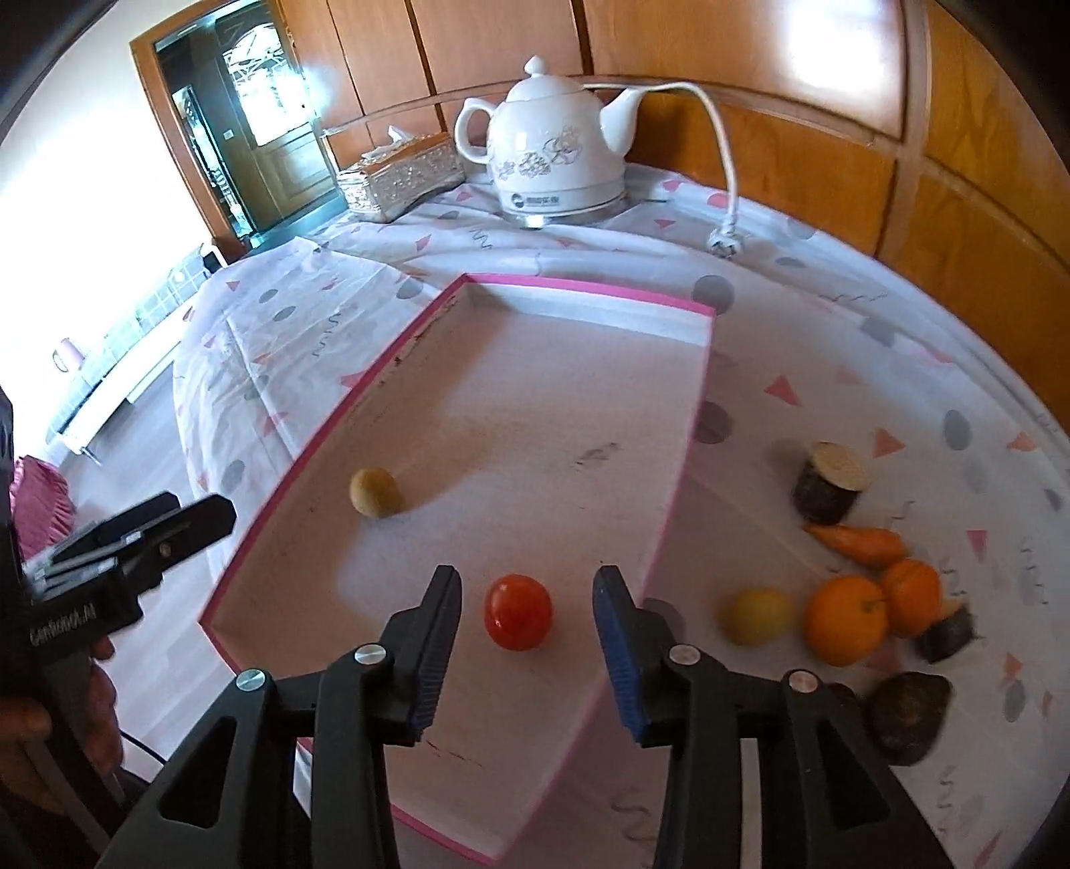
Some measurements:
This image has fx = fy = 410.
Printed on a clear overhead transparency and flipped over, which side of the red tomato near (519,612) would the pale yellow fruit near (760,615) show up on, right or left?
left
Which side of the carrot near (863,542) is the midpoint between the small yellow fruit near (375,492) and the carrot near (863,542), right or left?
left
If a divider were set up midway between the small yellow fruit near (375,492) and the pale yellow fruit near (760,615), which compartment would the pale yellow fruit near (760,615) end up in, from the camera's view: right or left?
right
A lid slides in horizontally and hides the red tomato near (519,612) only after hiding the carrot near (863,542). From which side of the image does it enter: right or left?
right
